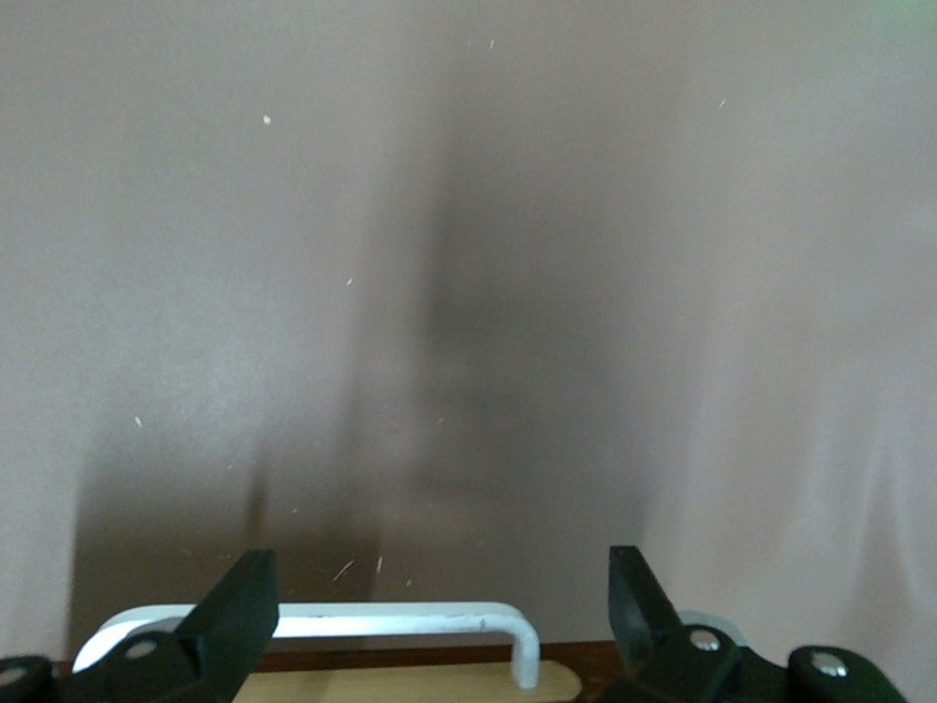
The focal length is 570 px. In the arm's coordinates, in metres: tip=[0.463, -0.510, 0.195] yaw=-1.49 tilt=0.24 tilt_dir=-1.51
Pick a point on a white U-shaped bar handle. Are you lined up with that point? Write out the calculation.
White U-shaped bar handle: pixel (300, 618)
Where the gripper would land: (381, 427)
Error right in the image ~ -0.047 m
Error up in the image ~ -0.065 m
Image right, in the arm's axes = (cos(yaw), sin(yaw)) = (cos(-1.49), sin(-1.49)) = (0.081, -0.997)
Image up, in the arm's axes = (-sin(yaw), cos(yaw)) = (0.997, 0.081)
Move = error right * image right + error up * image up = -0.047 * (0.081, -0.997) + (-0.065) * (0.997, 0.081) = (-0.069, 0.042) m
Target = tip + move = (0.463, -0.510) + (-0.069, 0.042) = (0.394, -0.468) m
Length of the move = sqrt((-0.069)**2 + 0.042**2) = 0.081 m
Lined up (within 0.02 m)? 0.081 >= 0.02, so no
